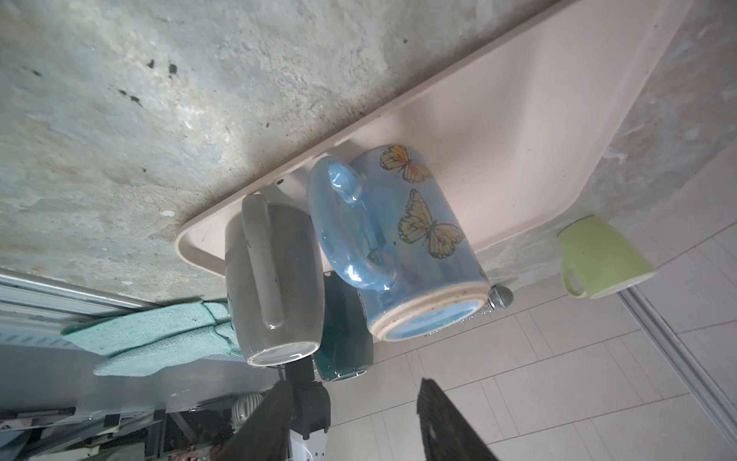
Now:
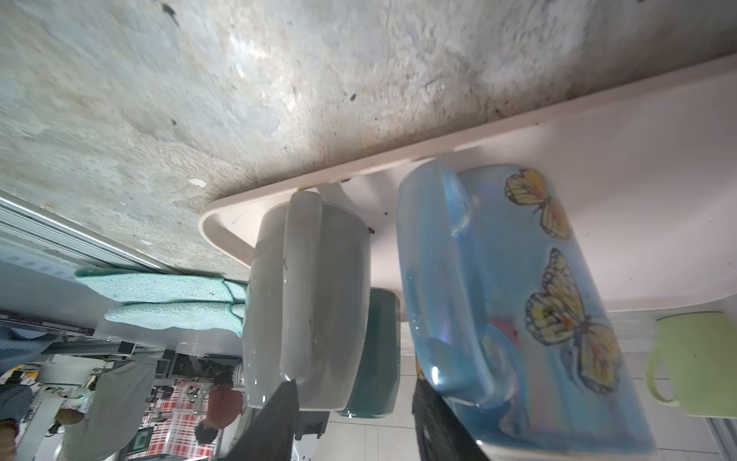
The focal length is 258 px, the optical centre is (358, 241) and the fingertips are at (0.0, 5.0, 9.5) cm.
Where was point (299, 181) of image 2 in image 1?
[245, 190]
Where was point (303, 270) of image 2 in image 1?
[261, 244]
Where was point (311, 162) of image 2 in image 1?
[251, 175]
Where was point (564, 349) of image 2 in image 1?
[421, 242]
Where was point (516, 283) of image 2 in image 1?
[391, 216]
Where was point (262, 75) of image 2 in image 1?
[203, 124]
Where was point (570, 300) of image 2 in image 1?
[422, 215]
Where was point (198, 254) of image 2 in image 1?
[176, 282]
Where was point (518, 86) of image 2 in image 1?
[366, 96]
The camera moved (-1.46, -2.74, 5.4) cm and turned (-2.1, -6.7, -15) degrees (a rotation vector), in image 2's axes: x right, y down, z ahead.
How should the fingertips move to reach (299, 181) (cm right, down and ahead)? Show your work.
Same point in image 1: (245, 190)
Lens distortion: small
Corrected for the turn = (245, 190) rotated by (2.1, 6.7, 15) degrees = (296, 159)
Disparity in y = 159 - 181 = -22 px
Pixels from centre = 159 - 241 = -82 px
Depth = (focal length × move down - pixels from centre × move ahead) / disparity = (258 × (-2.74) - (-82) × 5.4) / (-22) = (-706.92 - (-442.8)) / (-22) = -264.12 / (-22) = 12.0 cm
Right of the camera ≈ -2.8 cm
Down from the camera ≈ -2.6 cm
Offset = (right, down, depth) - fingertips = (-2.8, -2.6, 12.0) - (0.0, 5.0, 9.5) = (-2.8, -7.6, 2.5) cm
Would the fingertips close on that exact spot? no
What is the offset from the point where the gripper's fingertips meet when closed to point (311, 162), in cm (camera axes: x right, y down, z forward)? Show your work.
Same point in image 1: (251, 175)
Lens distortion: small
Corrected for the turn = (251, 175) rotated by (2.1, 6.7, 15) degrees = (305, 146)
Disparity in y = 146 - 162 = -16 px
Pixels from centre = 146 - 241 = -95 px
Depth = (focal length × move down - pixels from centre × move ahead) / disparity = (258 × (-2.74) - (-95) × 5.4) / (-16) = (-706.92 - (-513)) / (-16) = -193.92 / (-16) = 12.1 cm
Right of the camera ≈ -2.2 cm
Down from the camera ≈ -3.5 cm
Offset = (right, down, depth) - fingertips = (-2.2, -3.5, 12.1) - (0.0, 5.0, 9.5) = (-2.2, -8.5, 2.6) cm
Would the fingertips close on that exact spot? no
